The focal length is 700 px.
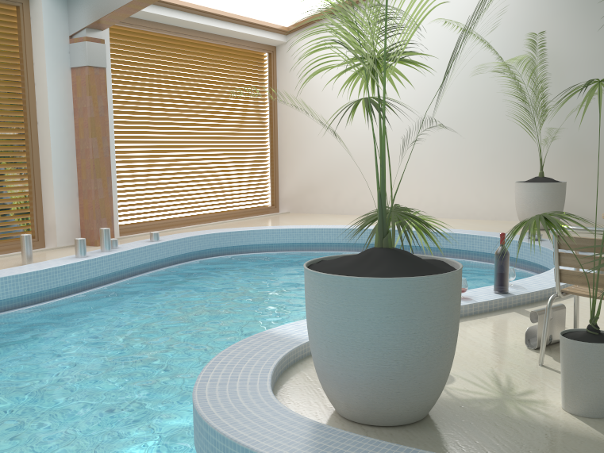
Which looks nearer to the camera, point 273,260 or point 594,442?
point 594,442

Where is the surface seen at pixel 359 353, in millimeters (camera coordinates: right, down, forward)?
(225, 494, 2736)

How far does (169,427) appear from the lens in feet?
11.6

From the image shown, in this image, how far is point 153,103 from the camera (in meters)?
10.5

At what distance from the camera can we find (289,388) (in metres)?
3.35

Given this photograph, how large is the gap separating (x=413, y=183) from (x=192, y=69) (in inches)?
158

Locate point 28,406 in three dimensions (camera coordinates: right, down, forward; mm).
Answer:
(-1525, 1006, 3828)

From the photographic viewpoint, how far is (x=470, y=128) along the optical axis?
36.6ft

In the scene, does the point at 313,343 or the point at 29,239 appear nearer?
the point at 313,343

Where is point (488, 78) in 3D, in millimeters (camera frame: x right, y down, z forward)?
(2825, -2236, 10945)

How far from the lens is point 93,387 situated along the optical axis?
163 inches

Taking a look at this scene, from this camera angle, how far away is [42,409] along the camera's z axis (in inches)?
149

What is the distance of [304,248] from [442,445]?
7167 mm

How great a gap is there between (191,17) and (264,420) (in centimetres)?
877

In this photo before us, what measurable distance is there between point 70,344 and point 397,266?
10.4 ft

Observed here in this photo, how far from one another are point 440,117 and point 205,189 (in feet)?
13.0

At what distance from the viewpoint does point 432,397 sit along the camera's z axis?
286 cm

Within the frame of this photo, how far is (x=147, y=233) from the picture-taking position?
32.2 ft

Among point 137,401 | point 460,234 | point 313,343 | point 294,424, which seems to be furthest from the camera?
point 460,234

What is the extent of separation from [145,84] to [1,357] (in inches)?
249

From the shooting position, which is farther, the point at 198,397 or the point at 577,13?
the point at 577,13

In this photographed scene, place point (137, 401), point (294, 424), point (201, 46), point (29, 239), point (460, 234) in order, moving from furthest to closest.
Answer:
1. point (201, 46)
2. point (460, 234)
3. point (29, 239)
4. point (137, 401)
5. point (294, 424)

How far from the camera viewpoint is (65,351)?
491 centimetres
